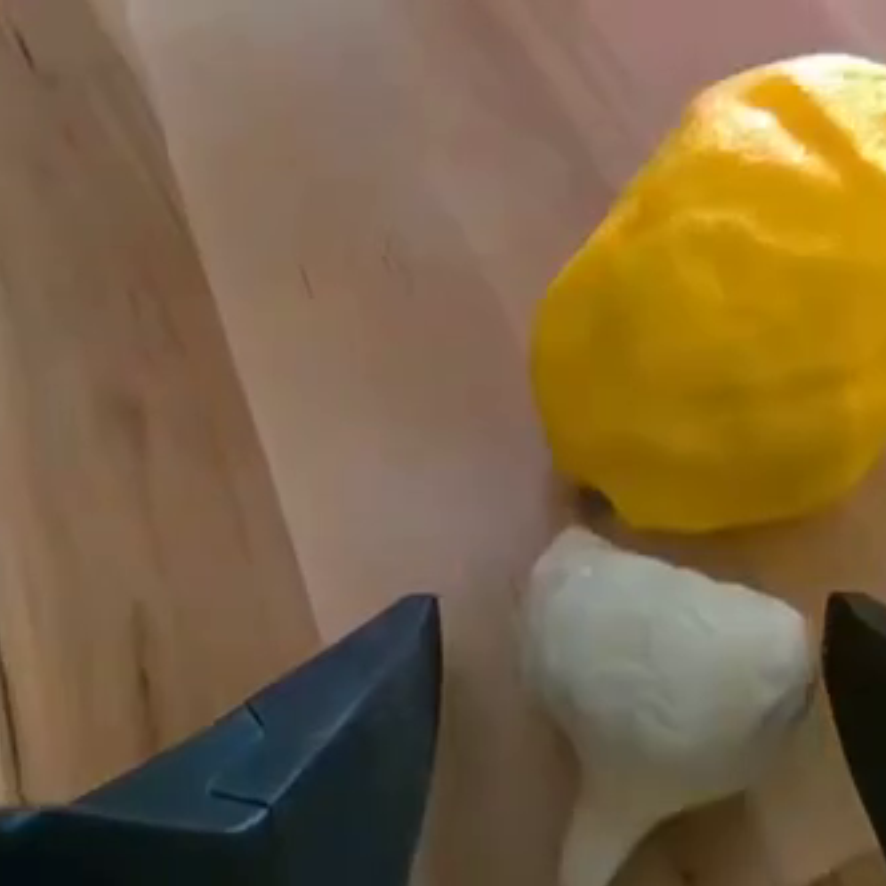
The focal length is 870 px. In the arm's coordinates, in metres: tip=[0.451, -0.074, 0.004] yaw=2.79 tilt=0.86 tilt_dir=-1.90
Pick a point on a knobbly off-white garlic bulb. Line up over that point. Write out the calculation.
Knobbly off-white garlic bulb: pixel (665, 679)
Where the gripper would land: (652, 630)
Gap right in the picture ≈ 0.001 m
Gap up in the picture ≈ -0.010 m
Picture right, in the arm's axes = (cos(yaw), sin(yaw)) = (cos(2.79), sin(2.79)) = (-0.939, 0.344)
Picture up, in the arm's axes = (-sin(yaw), cos(yaw)) = (-0.344, -0.939)
Move = gap right × picture right + gap up × picture up = 0.001 × (-0.939, 0.344) + (-0.010) × (-0.344, -0.939) = (0.003, 0.010) m
Goal = tip + move = (0.451, -0.074) + (0.003, 0.010) = (0.454, -0.064) m
Length of the move = √(0.003² + 0.010²) = 0.010 m
Lined up already (within 0.02 m)? 0.010 < 0.02, so yes
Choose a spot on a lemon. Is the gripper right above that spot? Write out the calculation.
Lemon: pixel (777, 289)
Where the gripper would land: (652, 630)
Gap right in the picture ≈ 0.013 m
Gap up in the picture ≈ 0.027 m
Picture right, in the arm's axes = (cos(yaw), sin(yaw)) = (cos(2.79), sin(2.79)) = (-0.939, 0.344)
Picture up, in the arm's axes = (-sin(yaw), cos(yaw)) = (-0.344, -0.939)
Move = gap right × picture right + gap up × picture up = 0.013 × (-0.939, 0.344) + 0.027 × (-0.344, -0.939) = (-0.021, -0.021) m
Goal = tip + move = (0.451, -0.074) + (-0.021, -0.021) = (0.430, -0.095) m
Length of the move = √((-0.021)² + (-0.021)²) = 0.030 m
Lined up (within 0.02 m)? 0.030 ≥ 0.02, so no
